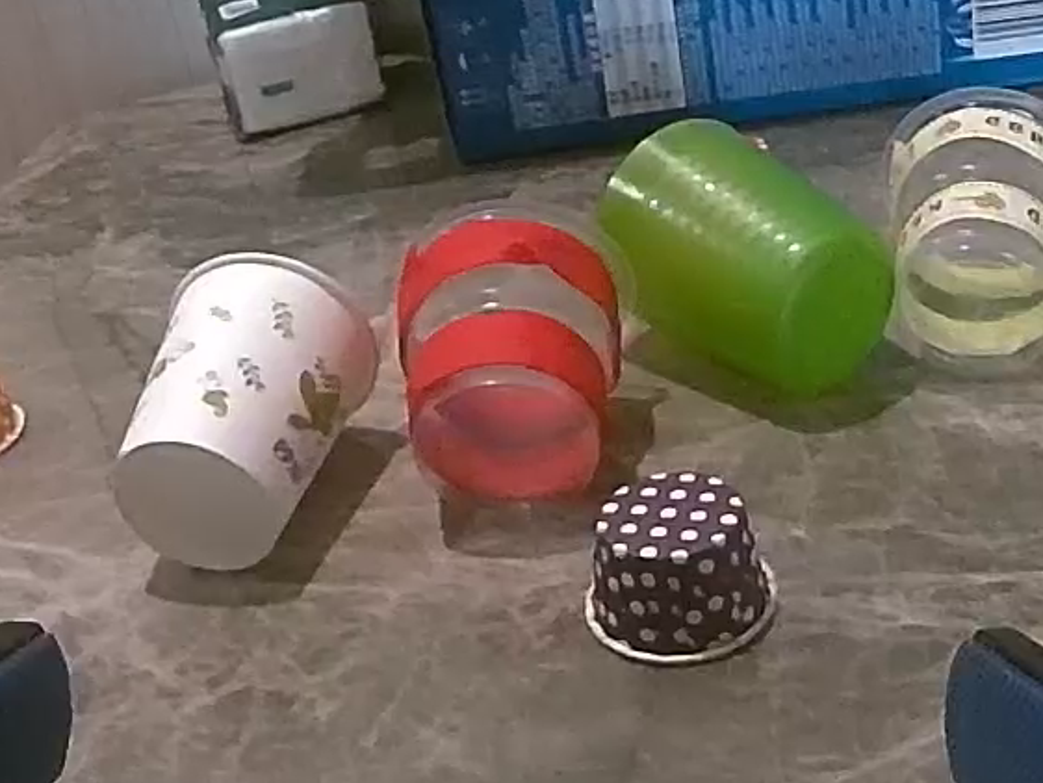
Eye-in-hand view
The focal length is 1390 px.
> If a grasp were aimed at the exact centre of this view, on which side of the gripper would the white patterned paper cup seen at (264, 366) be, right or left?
left
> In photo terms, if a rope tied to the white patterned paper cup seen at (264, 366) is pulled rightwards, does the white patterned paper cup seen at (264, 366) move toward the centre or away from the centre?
toward the centre
